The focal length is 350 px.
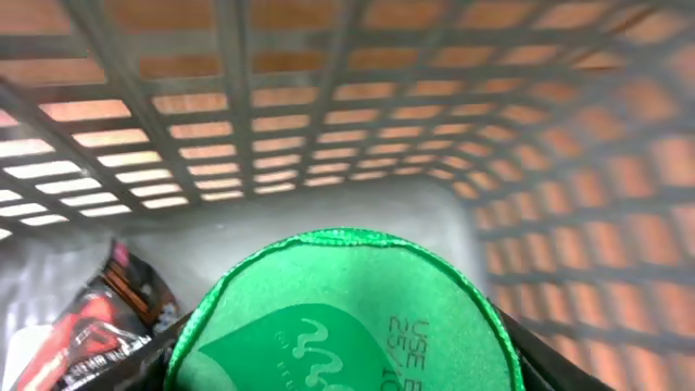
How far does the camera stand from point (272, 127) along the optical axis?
6.53 inches

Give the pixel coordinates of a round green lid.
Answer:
(338, 304)

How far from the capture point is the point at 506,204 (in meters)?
0.267

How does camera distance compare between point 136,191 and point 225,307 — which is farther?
point 136,191

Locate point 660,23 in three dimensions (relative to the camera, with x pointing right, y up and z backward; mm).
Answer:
(127, 71, -142)

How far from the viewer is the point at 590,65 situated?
167 mm

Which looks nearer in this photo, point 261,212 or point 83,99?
point 83,99

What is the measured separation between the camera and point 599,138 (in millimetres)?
188

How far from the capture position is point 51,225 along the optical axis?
0.217m

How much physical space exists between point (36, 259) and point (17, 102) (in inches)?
6.23

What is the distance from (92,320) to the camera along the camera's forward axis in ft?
0.679

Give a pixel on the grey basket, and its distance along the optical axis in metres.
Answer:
[325,129], 0.178 metres

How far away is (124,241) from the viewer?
236mm

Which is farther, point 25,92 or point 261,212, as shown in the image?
point 261,212

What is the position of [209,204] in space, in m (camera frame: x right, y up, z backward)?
(-0.097, -0.006, -0.245)

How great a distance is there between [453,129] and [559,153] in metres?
0.066

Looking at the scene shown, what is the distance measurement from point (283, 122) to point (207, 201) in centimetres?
10.7

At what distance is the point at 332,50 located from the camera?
0.404 feet

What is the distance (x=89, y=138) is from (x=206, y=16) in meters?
0.083
